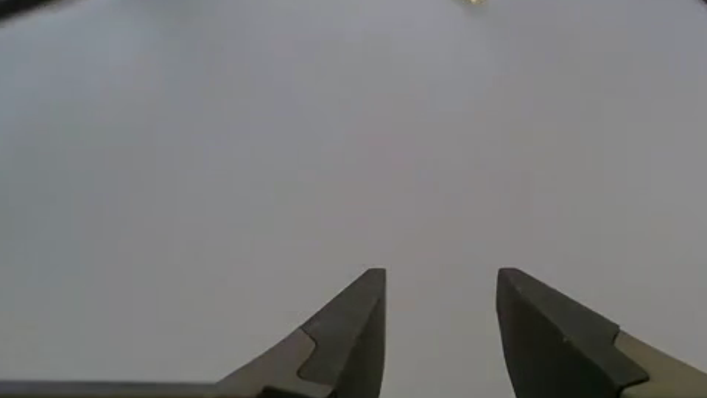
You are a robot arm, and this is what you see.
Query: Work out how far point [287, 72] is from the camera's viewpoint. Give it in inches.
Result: roughly 12.3 inches
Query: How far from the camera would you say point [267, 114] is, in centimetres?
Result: roughly 29.8 centimetres
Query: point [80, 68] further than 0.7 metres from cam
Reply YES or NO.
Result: NO
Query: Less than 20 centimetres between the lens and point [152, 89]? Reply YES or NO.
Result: NO
